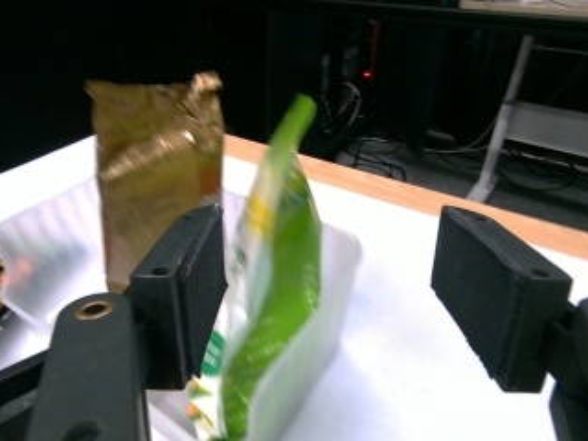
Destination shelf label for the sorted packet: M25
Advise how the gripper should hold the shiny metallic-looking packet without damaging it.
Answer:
Grip gently, without crushing it
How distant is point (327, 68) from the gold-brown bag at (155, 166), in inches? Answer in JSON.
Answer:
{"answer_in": 66.2}
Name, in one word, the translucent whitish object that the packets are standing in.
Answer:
Bin
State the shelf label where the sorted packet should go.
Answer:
M25
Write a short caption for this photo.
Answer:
Gripper approaching packets in a translucent bin
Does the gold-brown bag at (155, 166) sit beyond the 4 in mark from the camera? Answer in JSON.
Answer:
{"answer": true}
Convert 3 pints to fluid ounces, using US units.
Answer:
Three US pints equal 48 US fluid ounces.
